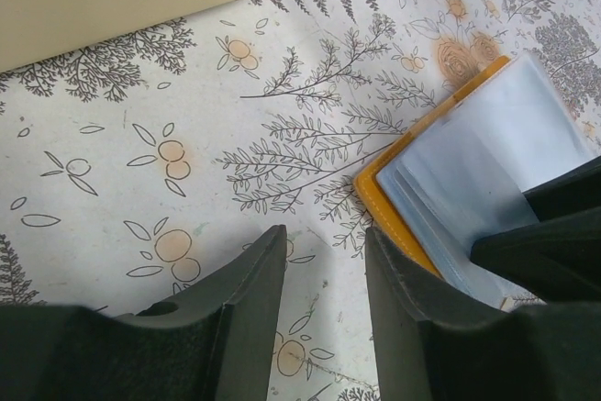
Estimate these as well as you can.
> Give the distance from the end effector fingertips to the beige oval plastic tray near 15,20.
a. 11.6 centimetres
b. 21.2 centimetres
a. 11.6 centimetres
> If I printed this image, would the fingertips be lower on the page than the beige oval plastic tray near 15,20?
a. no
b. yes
b. yes
